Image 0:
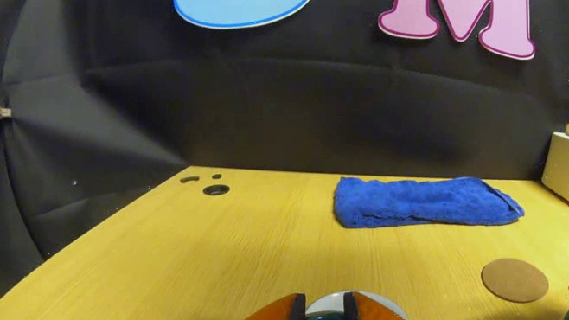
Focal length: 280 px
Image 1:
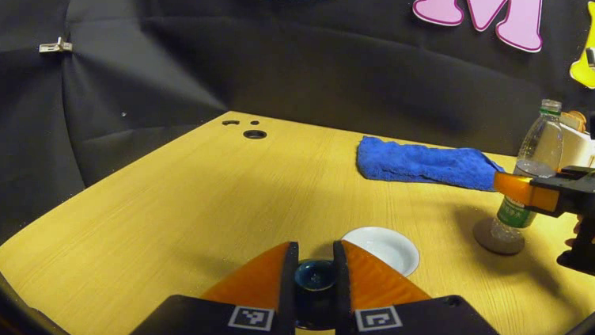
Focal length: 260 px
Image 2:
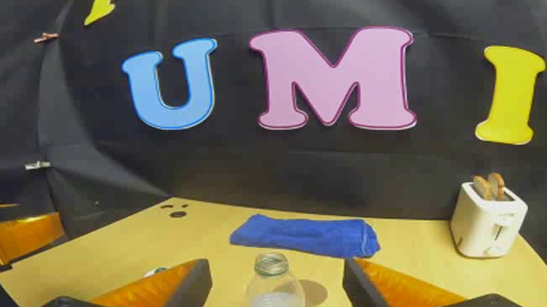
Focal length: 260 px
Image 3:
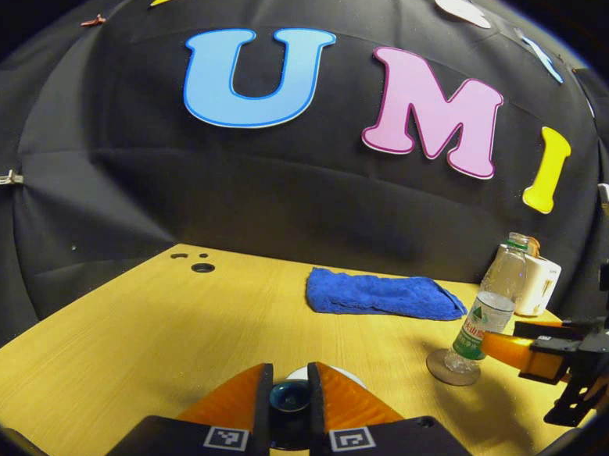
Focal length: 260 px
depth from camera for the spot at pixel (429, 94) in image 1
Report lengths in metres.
I'd say 0.516 m.
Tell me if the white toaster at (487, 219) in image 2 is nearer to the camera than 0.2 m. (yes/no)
No
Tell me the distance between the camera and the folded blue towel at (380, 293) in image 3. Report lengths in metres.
I'd estimate 0.481 m.
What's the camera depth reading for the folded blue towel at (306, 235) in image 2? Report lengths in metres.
Maybe 0.605 m.
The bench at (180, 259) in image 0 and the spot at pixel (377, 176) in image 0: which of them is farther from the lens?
The spot at pixel (377, 176) in image 0 is deeper.
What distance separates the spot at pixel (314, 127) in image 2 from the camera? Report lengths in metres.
That's 0.613 m.
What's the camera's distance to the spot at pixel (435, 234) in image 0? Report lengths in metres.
The camera is 0.357 m from the spot at pixel (435, 234) in image 0.
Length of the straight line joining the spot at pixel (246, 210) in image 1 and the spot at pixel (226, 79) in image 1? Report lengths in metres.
Close to 0.447 m.
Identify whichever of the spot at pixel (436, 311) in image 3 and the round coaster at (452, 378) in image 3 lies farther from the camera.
It's the spot at pixel (436, 311) in image 3.
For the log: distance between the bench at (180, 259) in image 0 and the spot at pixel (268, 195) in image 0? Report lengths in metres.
~0.253 m
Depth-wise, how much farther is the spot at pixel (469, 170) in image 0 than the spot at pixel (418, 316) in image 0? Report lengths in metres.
Something like 0.343 m.
